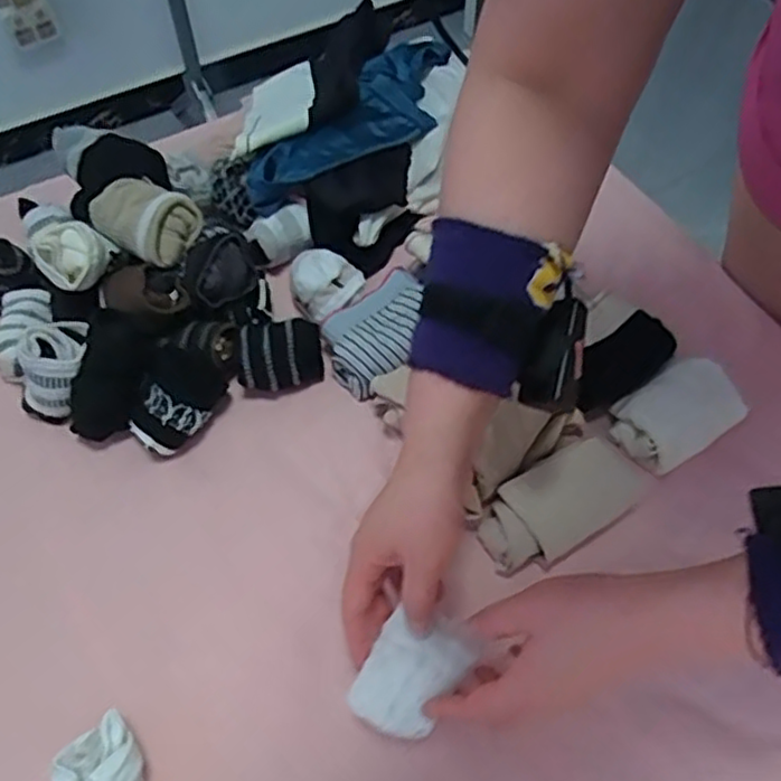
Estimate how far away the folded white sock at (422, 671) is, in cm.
46.8
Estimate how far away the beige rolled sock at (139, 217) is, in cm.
62.6
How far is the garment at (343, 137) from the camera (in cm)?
74.2
